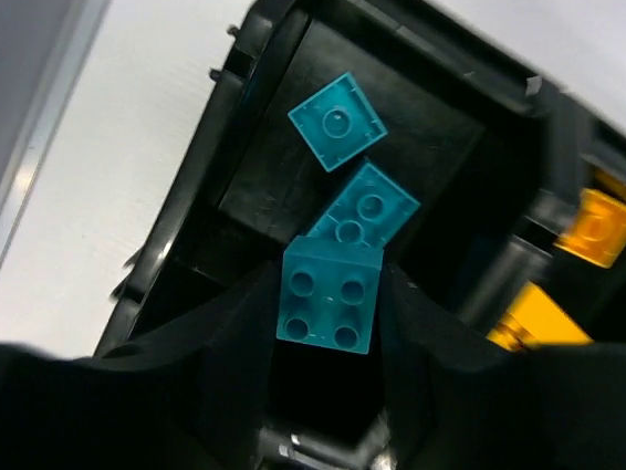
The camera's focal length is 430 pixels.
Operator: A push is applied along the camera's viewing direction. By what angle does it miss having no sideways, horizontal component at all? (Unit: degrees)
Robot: About 20 deg.
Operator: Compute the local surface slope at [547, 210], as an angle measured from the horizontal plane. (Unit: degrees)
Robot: About 14 deg.
